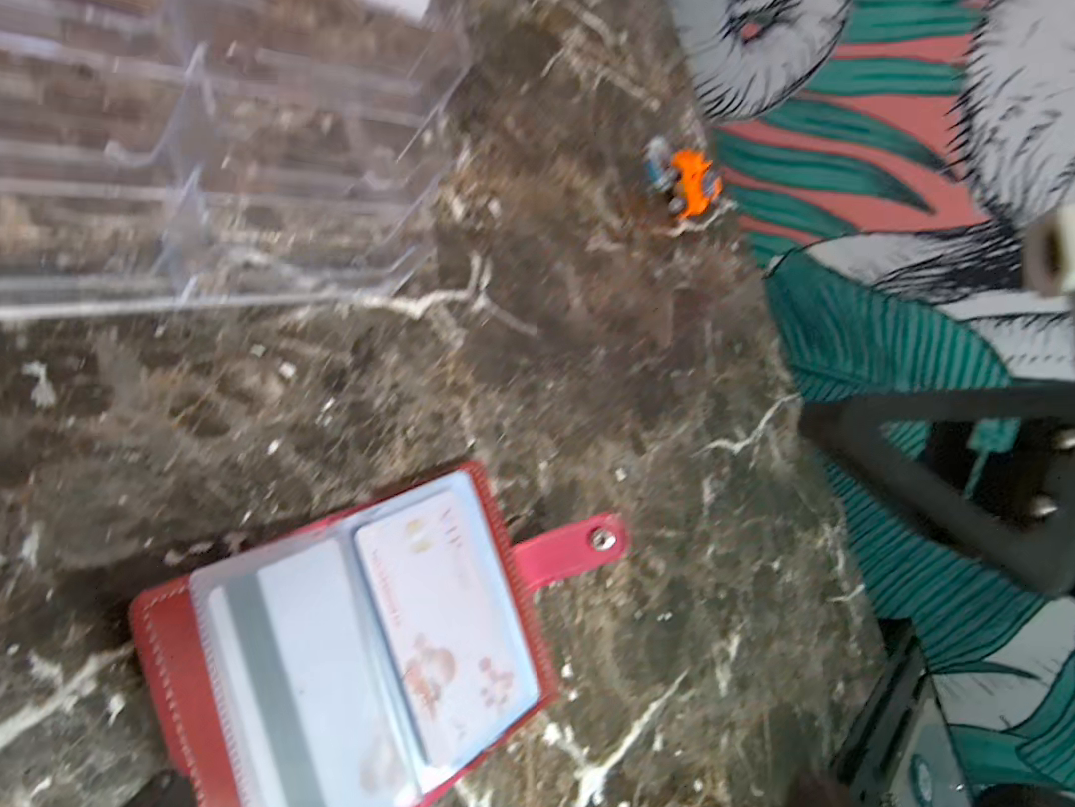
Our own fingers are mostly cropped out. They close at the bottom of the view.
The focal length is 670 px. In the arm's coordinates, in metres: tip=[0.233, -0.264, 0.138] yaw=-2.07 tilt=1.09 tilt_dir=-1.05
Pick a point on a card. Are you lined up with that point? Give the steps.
Card: at (438, 587)
Going straight down, the gripper lands at: (134, 762)
Offset right in the image ≈ 0.099 m
Offset up in the image ≈ 0.055 m
Image right, in the arm's axes = (cos(yaw), sin(yaw)) = (cos(-2.07), sin(-2.07)) = (-0.479, -0.878)
Image up, in the arm's axes = (-sin(yaw), cos(yaw)) = (0.878, -0.479)
Move = offset right * image right + offset up * image up = 0.099 * (-0.479, -0.878) + 0.055 * (0.878, -0.479) = (0.001, -0.113) m
Target = tip + move = (0.233, -0.264) + (0.001, -0.113) = (0.234, -0.377) m
Distance to move = sqrt(0.001^2 + (-0.113)^2) = 0.113 m
Lined up (within 0.02 m)? 0.113 >= 0.02, so no
